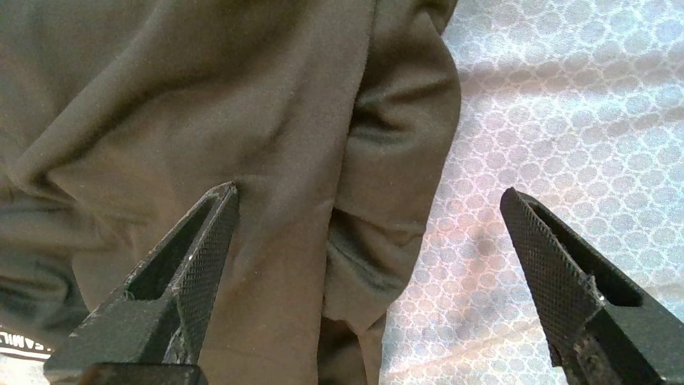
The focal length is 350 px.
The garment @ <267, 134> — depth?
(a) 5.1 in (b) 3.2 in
(a)
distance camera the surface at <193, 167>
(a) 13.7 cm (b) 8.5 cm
(a)
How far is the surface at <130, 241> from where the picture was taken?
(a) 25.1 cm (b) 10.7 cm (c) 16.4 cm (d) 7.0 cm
(c)
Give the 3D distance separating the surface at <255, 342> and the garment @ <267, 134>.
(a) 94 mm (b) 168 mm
(a)
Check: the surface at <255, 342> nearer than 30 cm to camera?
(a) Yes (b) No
(a)
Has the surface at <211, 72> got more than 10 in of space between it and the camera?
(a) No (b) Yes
(a)
